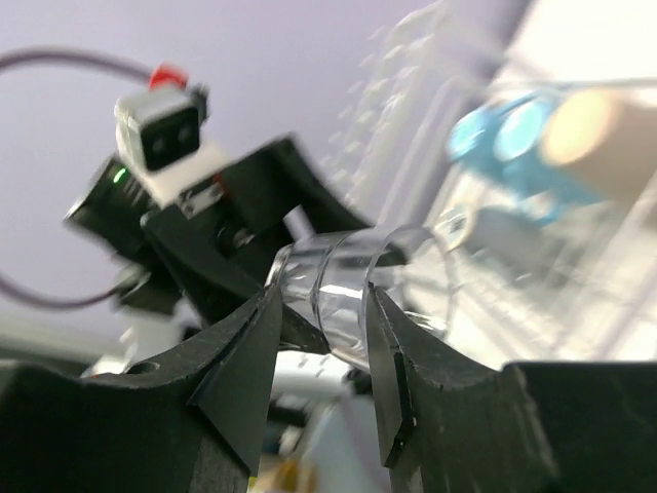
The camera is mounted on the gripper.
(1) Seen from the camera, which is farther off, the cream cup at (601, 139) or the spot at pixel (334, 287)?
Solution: The cream cup at (601, 139).
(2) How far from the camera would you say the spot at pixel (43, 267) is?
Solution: 706 mm.
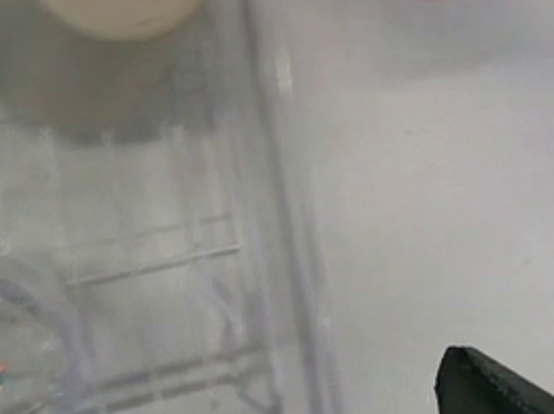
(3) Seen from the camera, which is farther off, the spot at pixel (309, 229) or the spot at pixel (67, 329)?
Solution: The spot at pixel (309, 229).
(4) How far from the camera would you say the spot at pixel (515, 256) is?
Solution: 491 mm.
